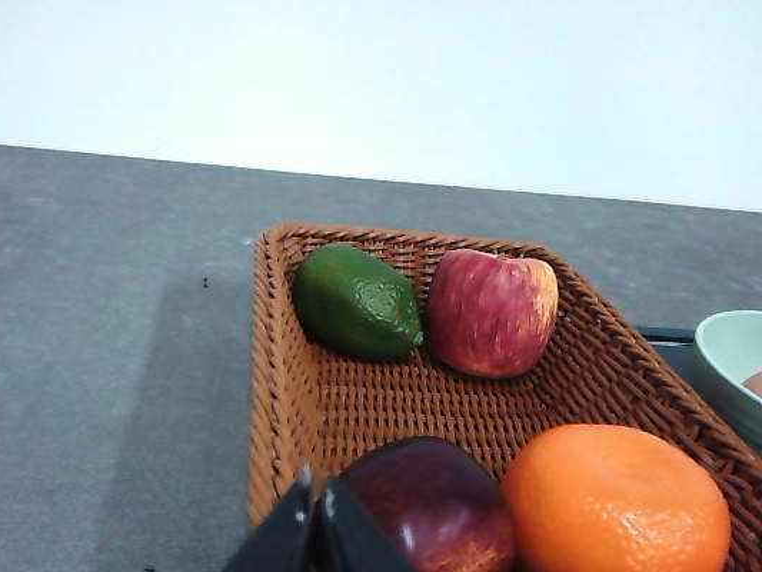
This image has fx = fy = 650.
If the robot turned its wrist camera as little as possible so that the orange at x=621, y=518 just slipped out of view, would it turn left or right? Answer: left
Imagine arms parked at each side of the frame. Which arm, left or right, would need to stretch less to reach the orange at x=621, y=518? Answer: right
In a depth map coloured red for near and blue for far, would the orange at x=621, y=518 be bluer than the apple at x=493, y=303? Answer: no
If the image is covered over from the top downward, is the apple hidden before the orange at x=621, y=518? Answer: yes
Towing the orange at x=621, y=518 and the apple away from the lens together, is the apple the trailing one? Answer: no
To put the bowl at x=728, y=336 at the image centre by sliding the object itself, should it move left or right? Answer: left
